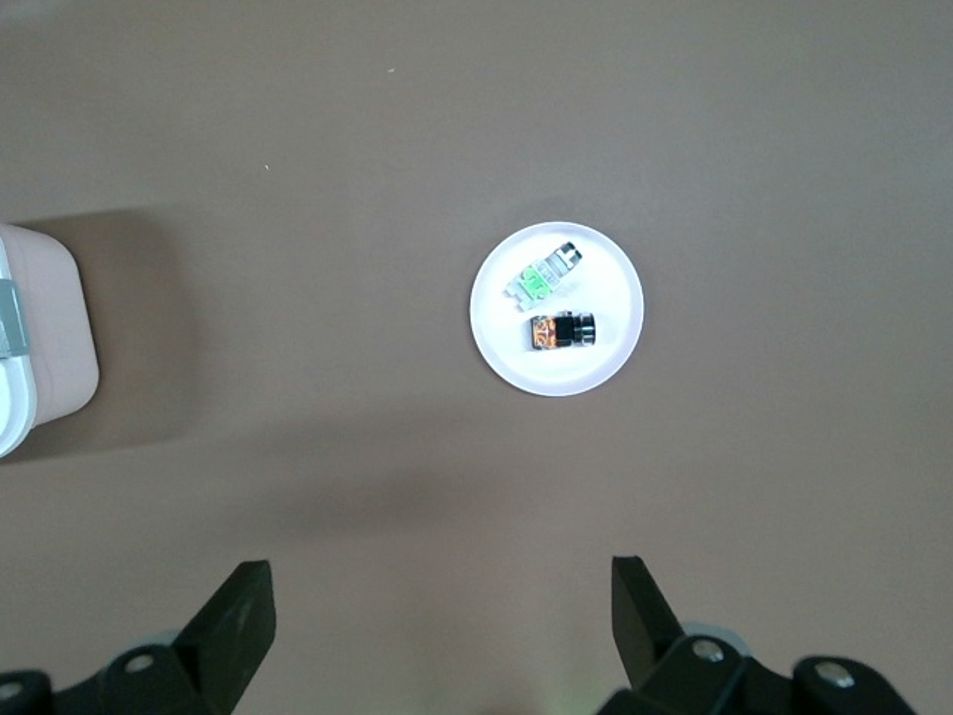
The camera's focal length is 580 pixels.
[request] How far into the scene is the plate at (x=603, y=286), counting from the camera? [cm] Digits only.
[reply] 62.2
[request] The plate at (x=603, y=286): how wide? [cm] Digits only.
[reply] 18.2
